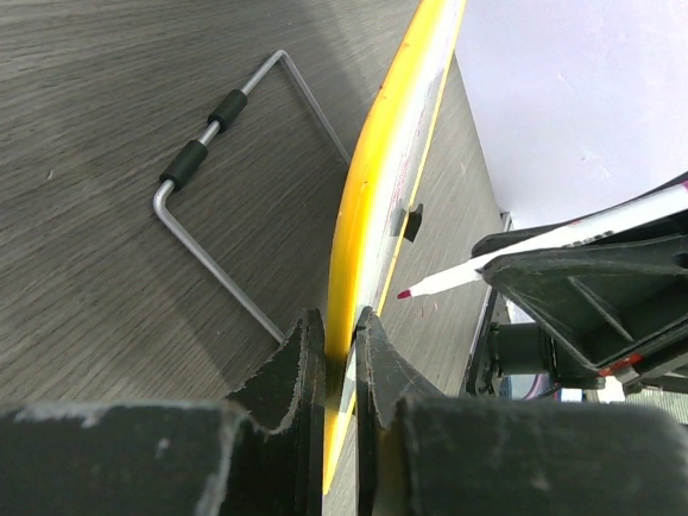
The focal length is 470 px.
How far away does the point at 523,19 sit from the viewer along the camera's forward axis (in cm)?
63.5

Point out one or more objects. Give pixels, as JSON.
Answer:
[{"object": "bent wire stand", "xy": [233, 109]}]

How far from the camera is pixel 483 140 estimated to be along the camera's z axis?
0.739 m

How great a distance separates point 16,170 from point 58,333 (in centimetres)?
5.7

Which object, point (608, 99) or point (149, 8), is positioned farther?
point (608, 99)

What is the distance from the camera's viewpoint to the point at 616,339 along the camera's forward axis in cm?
21.8

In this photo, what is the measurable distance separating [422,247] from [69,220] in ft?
1.088

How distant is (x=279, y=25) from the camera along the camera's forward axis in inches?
11.95

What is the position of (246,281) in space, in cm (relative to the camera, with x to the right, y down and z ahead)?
(-5.0, 1.2, 24.1)

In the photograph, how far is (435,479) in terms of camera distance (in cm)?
3.1

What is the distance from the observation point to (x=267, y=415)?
71 mm

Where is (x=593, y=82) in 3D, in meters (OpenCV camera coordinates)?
(0.348, -0.244, 0.645)

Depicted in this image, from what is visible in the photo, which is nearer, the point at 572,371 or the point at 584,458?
the point at 584,458

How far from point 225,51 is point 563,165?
0.619 metres

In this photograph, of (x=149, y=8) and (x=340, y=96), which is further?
(x=340, y=96)

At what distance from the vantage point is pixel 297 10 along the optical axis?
0.325 m

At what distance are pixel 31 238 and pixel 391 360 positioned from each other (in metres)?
0.133

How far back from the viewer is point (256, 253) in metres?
0.251
